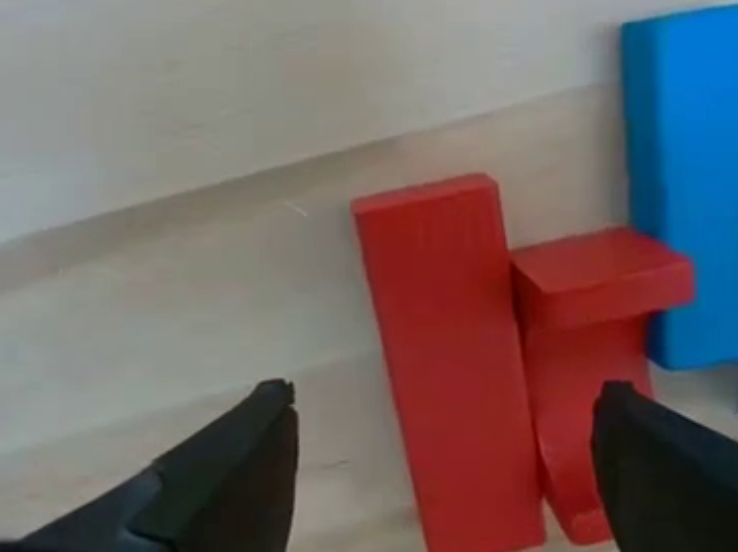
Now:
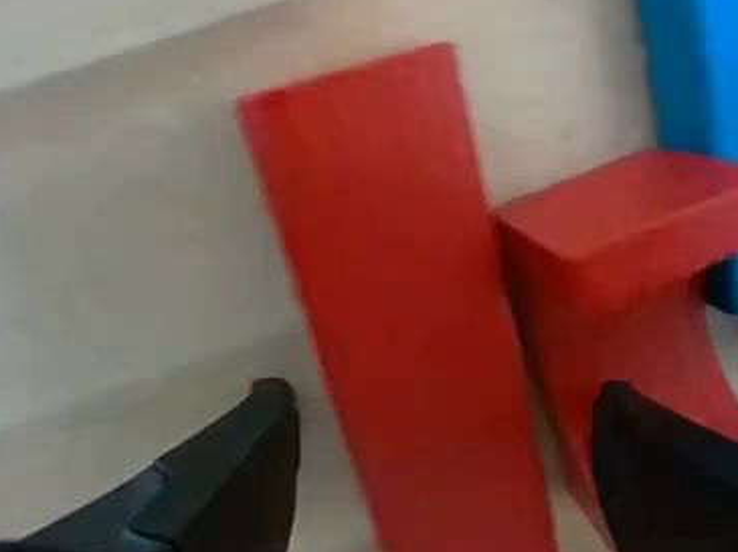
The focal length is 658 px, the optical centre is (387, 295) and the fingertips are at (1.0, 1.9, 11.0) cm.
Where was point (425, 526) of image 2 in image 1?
[454, 498]
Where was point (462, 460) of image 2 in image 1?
[481, 453]
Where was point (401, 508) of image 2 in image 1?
[438, 484]
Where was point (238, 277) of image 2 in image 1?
[338, 316]
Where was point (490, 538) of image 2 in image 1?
[498, 510]
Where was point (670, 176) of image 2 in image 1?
[623, 251]
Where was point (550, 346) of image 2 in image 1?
[535, 360]
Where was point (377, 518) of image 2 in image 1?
[416, 492]
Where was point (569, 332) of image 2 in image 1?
[546, 348]
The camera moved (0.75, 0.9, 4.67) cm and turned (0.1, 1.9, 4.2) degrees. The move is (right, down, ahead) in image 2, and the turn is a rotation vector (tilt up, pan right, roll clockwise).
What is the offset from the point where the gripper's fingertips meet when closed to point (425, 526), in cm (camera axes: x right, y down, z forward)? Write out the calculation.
Match in image 1: (454, 498)
Lens distortion: small
Without the rotation = (454, 498) rotated by (-0.1, -1.9, -4.2) degrees = (447, 494)
Shift in y = 494 - 526 = -32 px
Pixels from centre = 494 - 295 = 199 px
Depth = (focal length * move down - pixels from centre * move ahead) / shift = (658 * 0.9 - 199 * 4.67) / (-32) = (592.2 - 929.33) / (-32) = -337.13 / (-32) = 10.5 cm
Right of the camera = (x - centre x) * depth / focal length = (425 - 387) * 10.5 / 658 = 0.6 cm
Down from the camera = (y - centre y) * depth / focal length = (526 - 295) * 10.5 / 658 = 3.7 cm
Offset = (right, down, depth) - fingertips = (0.6, 3.7, 10.5) - (1.0, 1.9, 11.0) = (-0.4, 1.8, -0.5) cm
Would closing now pinch that exact spot? maybe
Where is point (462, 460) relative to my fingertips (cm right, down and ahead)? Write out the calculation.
Match in image 1: (481, 453)
Lens distortion: small, but the shift is too small to rely on once the turn is undone
Depth by eye ~ 10.2 cm
Right of the camera = (x - centre x) * depth / focal length = (462 - 387) * 10.2 / 658 = 1.2 cm
Down from the camera = (y - centre y) * depth / focal length = (460 - 295) * 10.2 / 658 = 2.6 cm
Offset = (right, down, depth) - fingertips = (1.2, 2.6, 10.2) - (1.0, 1.9, 11.0) = (0.2, 0.7, -0.8) cm
Would closing now pinch that exact spot? yes
